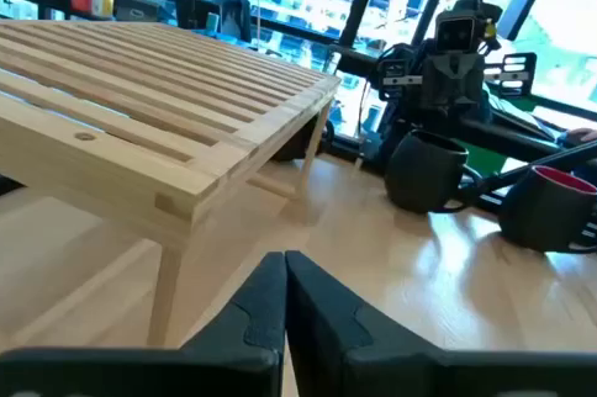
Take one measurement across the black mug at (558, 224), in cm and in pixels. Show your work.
Actual size ~ 11.4 cm
Opposite edges: (550, 251), (574, 177)
Size in the image = sqrt((574 - 550)**2 + (251 - 177)**2) = 78 px
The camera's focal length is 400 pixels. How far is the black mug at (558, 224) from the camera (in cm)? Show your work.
Distance = focal length * actual size / size in the image = 400 * 11.4 / 78 = 58.5 cm
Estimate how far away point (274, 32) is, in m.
3.33
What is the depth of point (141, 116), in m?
0.20
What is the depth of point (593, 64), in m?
2.85
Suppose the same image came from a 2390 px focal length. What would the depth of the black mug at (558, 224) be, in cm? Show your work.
Distance = focal length * actual size / size in the image = 2390 * 11.4 / 78 = 349.3 cm
